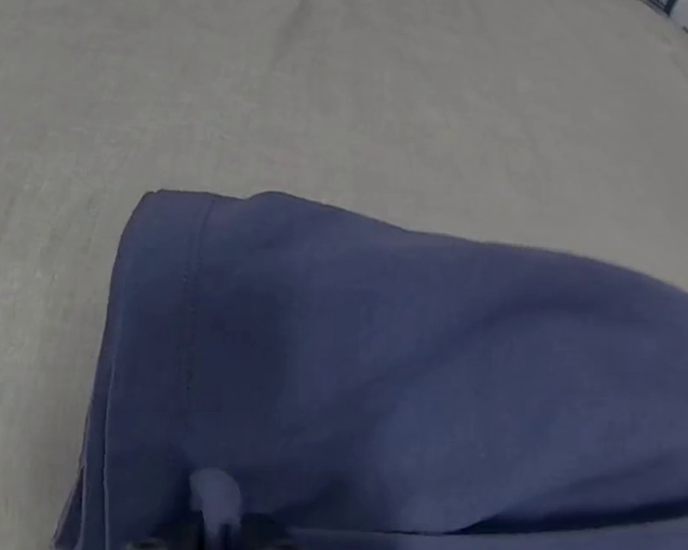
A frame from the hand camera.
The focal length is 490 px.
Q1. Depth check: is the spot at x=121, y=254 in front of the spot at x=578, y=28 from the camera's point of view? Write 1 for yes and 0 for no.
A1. 1

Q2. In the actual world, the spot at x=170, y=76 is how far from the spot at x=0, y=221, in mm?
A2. 106 millimetres

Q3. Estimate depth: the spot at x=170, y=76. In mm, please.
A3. 203 millimetres

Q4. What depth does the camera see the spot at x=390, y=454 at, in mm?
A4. 136 millimetres

